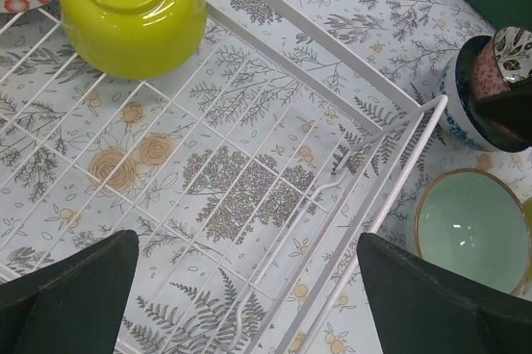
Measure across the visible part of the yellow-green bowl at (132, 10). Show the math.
Real size ≈ 10.3 cm
Opposite edges: (63, 20), (206, 20)
Size in the image = 206 − 63 = 143 px
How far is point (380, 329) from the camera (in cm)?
12.7
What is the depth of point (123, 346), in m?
0.295
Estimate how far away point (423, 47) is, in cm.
42.1
